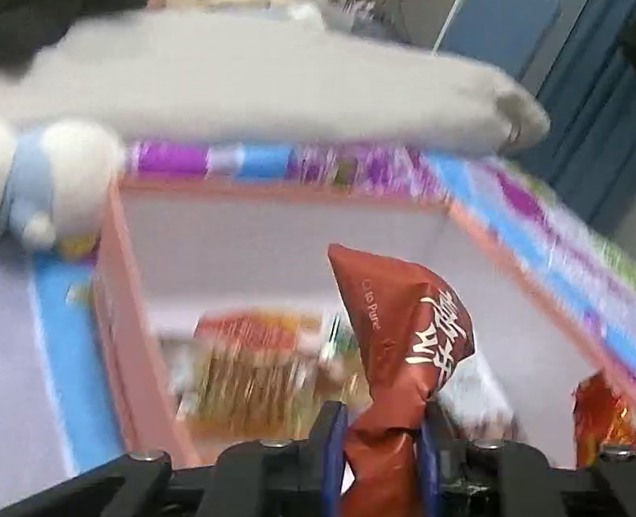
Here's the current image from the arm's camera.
- How much distance separates the camera from pixel (126, 288)? Tell me briefly.
- Estimated at 34cm.
- If you measured straight from pixel (571, 8) to pixel (126, 288) with a ruler, what would you get? Tell me briefly.
- Around 244cm, point to point.
- So how far is pixel (209, 124) from pixel (106, 332)? Tell me briefly.
- Around 35cm, point to point.
- What is the depth value of pixel (21, 324)? Tell me briefly.
- Roughly 42cm from the viewpoint.
- what is distance of pixel (113, 450) to the camera
Tell me briefly.
- 36cm from the camera.
- Please identify which of pixel (571, 8) and pixel (209, 124) is nearest the camera. Answer in a sentence.
- Pixel (209, 124) is nearer the lens.
- Let me know the depth of pixel (106, 332). Tell me briefly.
- About 40cm.
- Need depth of pixel (338, 54) from the camera. Answer in a sentence.
- Pixel (338, 54) sits about 102cm away.
